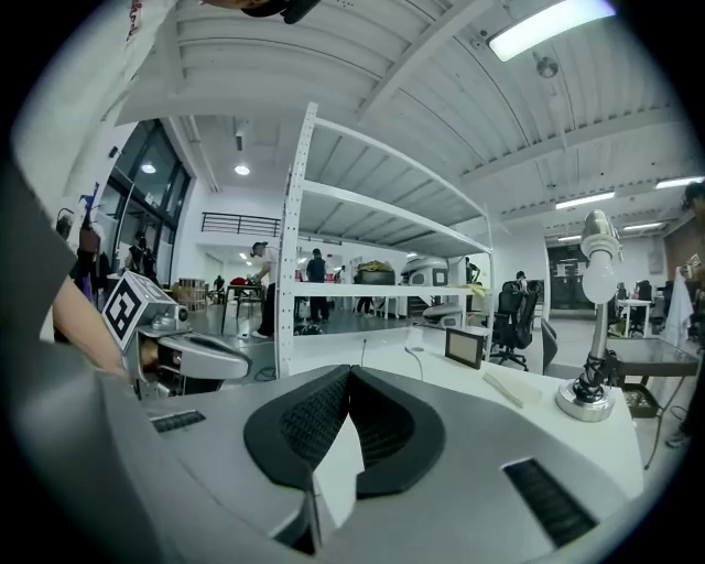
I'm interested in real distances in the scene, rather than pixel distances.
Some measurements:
From the spot at pixel <201, 237>, how far is the spot at pixel <418, 182>?
around 23.2 feet
From the spot at pixel <483, 317>, how far is the spot at pixel <361, 170>?
around 10.3 feet
From the spot at pixel <249, 187>, how far is the spot at pixel <377, 132>?
around 19.5 feet
Compute the depth of the spot at pixel <201, 237> in camera coordinates.
around 15.5 feet
How far away does the spot at pixel <483, 317> sit from the point where this was shot?
around 8.4 feet
